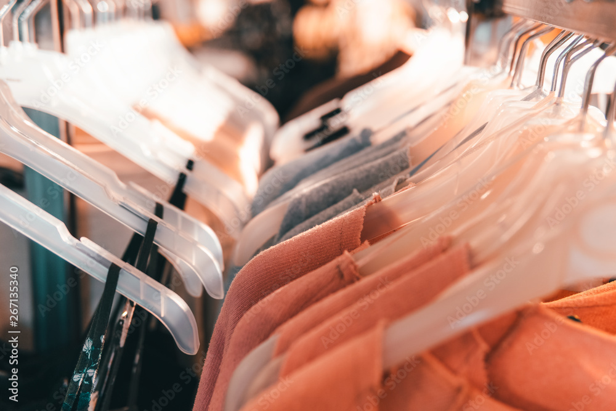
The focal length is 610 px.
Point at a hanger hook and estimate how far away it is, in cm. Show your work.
Pixel: (523, 54)
Edge pixels: (510, 86), (544, 27)
Apparent size = sqrt((544 - 510)^2 + (86 - 27)^2) = 68 px
Actual size: about 5.0 cm
Depth = focal length * actual size / apparent size = 610 * 5.0 / 68 = 44.9 cm
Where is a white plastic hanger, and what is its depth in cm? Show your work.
Pixel: (178, 96)
Edge pixels: (71, 31), (262, 159)
Apparent size = sqrt((262 - 71)^2 + (159 - 31)^2) = 230 px
Actual size: about 25.5 cm
Depth = focal length * actual size / apparent size = 610 * 25.5 / 230 = 67.6 cm
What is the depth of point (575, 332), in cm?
30.8
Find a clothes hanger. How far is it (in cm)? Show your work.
Pixel: (275, 219)
Edge pixels: (233, 258), (536, 26)
Apparent size = sqrt((536 - 233)^2 + (258 - 26)^2) = 382 px
Actual size: about 28.3 cm
Depth = focal length * actual size / apparent size = 610 * 28.3 / 382 = 45.2 cm
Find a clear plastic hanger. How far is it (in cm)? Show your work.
Pixel: (456, 179)
Edge pixels: (364, 238), (589, 50)
Apparent size = sqrt((589 - 364)^2 + (238 - 50)^2) = 293 px
Actual size: about 17.2 cm
Depth = focal length * actual size / apparent size = 610 * 17.2 / 293 = 35.8 cm
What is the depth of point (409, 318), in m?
0.28
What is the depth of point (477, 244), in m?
0.29
